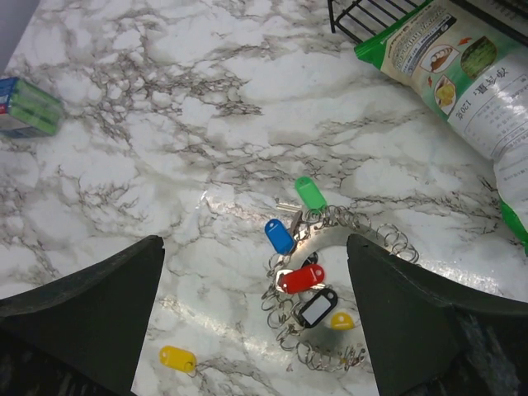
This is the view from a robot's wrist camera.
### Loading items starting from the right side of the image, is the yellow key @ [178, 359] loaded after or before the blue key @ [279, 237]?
after

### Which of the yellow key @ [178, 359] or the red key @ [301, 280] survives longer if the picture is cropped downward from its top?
the yellow key

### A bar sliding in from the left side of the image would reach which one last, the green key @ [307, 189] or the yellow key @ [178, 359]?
the green key

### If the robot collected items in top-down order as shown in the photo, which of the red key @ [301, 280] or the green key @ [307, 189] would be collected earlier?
the green key

